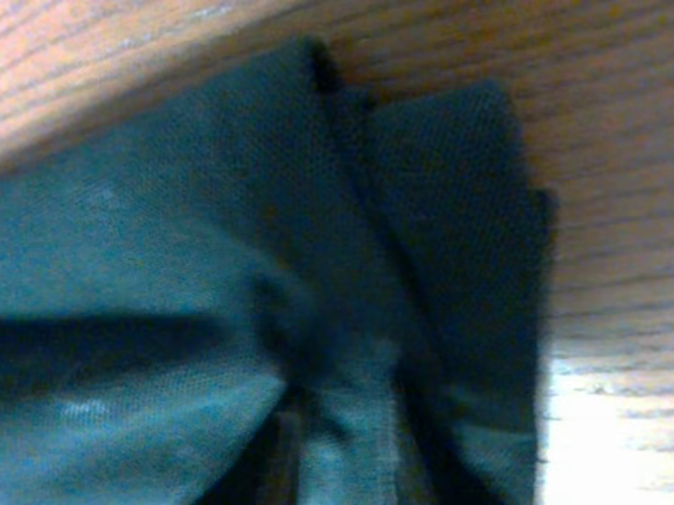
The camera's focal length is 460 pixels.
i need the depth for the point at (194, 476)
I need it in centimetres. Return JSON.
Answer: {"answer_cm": 12.1}
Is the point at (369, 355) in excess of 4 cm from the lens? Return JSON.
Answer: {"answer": true}
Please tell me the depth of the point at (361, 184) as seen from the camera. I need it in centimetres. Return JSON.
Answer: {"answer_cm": 7.7}
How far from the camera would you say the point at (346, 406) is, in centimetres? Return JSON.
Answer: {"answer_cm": 9.7}
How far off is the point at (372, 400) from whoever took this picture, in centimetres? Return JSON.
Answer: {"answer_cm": 9.4}
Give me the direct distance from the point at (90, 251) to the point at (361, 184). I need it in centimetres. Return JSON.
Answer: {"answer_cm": 6.2}
